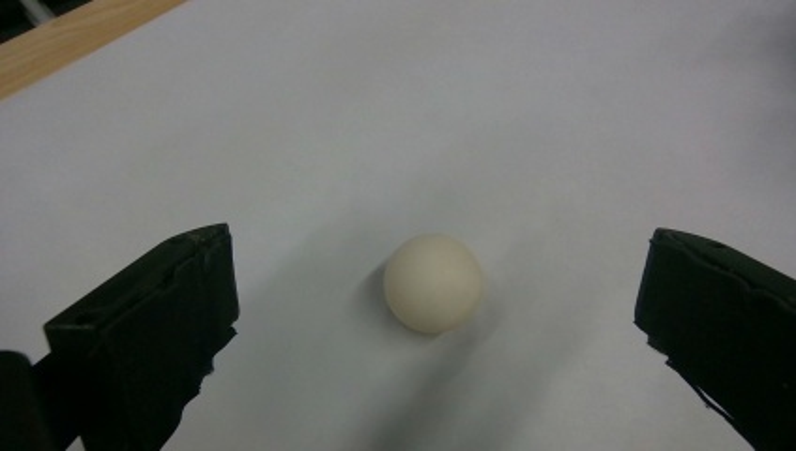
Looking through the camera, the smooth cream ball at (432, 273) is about 6.0 inches away.
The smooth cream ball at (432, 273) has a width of 1.5 inches.
